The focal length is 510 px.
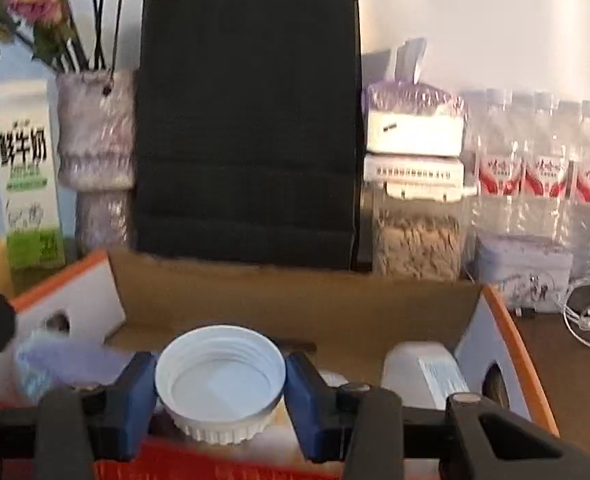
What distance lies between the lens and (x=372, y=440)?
0.08m

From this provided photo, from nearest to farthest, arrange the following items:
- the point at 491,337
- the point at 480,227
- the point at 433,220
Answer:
the point at 491,337 < the point at 433,220 < the point at 480,227

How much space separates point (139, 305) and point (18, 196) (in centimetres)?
25.2

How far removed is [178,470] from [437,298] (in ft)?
0.85

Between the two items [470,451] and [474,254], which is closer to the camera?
[470,451]

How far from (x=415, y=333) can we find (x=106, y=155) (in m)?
0.41

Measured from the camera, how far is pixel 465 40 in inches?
22.74

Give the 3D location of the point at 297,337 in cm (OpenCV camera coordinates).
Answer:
(0.3, 8.1, 42.3)

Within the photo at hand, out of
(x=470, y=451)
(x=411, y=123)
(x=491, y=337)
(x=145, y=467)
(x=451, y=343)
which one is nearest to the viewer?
(x=470, y=451)

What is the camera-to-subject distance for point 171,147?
0.57 metres

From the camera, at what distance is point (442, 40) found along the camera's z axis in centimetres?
58.3

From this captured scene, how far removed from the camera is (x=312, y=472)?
0.19 metres

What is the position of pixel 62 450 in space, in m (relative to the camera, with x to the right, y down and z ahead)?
(-0.034, 0.032, 0.066)

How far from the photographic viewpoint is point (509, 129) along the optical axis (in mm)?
574

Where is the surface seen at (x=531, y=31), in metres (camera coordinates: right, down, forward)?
(0.305, -0.257, 0.557)

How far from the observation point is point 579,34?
544mm

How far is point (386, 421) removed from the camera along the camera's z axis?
8.4 centimetres

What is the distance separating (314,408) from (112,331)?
36.8cm

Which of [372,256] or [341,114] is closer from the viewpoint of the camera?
[341,114]

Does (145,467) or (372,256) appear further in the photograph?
(372,256)

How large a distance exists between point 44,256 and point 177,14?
1.116 ft

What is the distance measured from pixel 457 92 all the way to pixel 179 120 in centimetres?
34.0

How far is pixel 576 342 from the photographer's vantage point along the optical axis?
17.32 inches
